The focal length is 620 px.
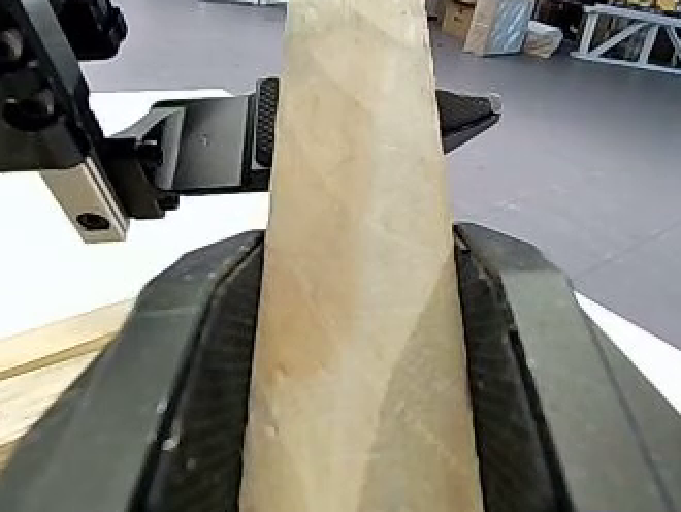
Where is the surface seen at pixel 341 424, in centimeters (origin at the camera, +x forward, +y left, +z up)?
(8.1, 0.0, -2.1)

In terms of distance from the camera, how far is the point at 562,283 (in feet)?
0.246

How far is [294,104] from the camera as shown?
0.353 ft

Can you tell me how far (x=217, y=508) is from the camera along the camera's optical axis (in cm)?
7.2

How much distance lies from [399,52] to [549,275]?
0.055 m

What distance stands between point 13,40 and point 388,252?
0.068 metres

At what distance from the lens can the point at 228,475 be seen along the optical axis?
0.246ft

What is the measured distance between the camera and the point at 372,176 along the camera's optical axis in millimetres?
100

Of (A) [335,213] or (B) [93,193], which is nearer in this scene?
(A) [335,213]

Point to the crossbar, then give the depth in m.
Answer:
(351,203), 0.097 m

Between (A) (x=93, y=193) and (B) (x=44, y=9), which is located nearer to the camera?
(B) (x=44, y=9)

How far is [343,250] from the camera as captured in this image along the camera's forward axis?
0.093 m

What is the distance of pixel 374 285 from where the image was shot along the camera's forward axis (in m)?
0.090

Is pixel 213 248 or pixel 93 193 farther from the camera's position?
pixel 93 193

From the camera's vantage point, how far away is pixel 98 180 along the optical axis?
0.464ft

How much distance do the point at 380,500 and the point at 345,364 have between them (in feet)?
0.056

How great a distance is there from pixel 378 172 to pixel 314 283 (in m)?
0.022

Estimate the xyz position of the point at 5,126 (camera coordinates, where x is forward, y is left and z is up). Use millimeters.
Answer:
(108, 58, 23)
